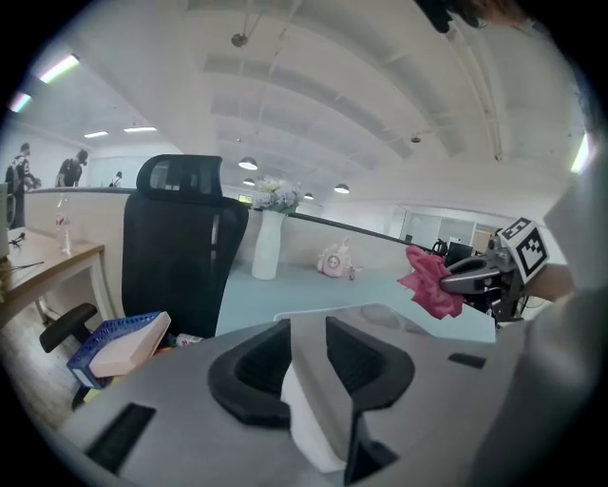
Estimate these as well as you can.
how far past point (329,133) is point (317,156), depth-wise
(Unit: meters)

Around 0.98 m.

how far past point (421,158) is point (242,156), depth-wise
(Unit: meters)

Around 1.23 m.

how far past point (256,312) is point (302,131), depth-wise
(Unit: meters)

Around 2.92 m.

What's the distance between point (329,133) and point (317,156) (meters)?

Around 1.01 m.

How far is point (389,158) from where the picture was taken (meters)?

Around 3.59 m.

